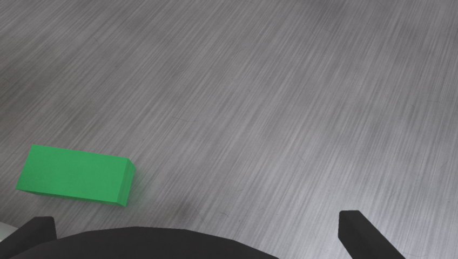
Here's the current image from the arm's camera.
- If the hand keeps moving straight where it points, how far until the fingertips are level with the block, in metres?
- The gripper's remaining advance to be level with the block is 0.054 m.
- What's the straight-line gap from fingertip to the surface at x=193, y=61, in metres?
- Measured from the fingertips, the surface at x=193, y=61 is 0.133 m away.
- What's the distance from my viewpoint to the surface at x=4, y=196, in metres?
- The scene depth at the surface at x=4, y=196 is 0.152 m.
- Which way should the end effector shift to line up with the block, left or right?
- From the hand's current position, the block is to the left.
